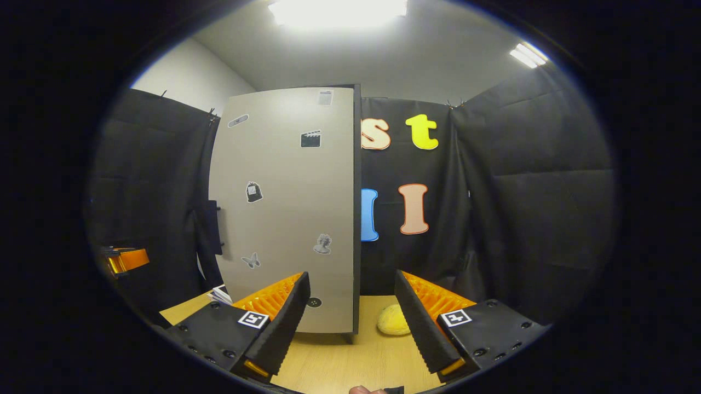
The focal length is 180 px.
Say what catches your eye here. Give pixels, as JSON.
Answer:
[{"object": "table", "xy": [350, 361]}, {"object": "handle", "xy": [213, 227]}]

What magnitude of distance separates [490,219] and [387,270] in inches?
25.56

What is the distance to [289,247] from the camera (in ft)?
1.309

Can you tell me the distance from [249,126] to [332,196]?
323mm

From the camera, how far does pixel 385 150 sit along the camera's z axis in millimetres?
989

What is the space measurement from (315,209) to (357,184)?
4.75 inches

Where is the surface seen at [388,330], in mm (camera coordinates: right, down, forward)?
(138, 552, 481)

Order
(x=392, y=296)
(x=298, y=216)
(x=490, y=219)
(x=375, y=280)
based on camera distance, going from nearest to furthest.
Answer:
(x=298, y=216)
(x=490, y=219)
(x=392, y=296)
(x=375, y=280)

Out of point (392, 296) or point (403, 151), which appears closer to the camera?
point (392, 296)

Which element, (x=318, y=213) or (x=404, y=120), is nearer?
(x=318, y=213)

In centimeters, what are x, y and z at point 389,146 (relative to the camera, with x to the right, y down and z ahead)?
(22.2, -37.0, 99.1)

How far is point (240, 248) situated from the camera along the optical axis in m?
0.379

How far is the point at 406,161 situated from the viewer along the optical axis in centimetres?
98.1

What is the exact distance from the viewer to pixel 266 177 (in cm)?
39.2

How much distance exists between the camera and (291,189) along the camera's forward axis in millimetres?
403

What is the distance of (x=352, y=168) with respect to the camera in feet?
1.347

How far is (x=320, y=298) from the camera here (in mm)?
408

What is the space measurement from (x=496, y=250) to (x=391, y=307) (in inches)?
21.63
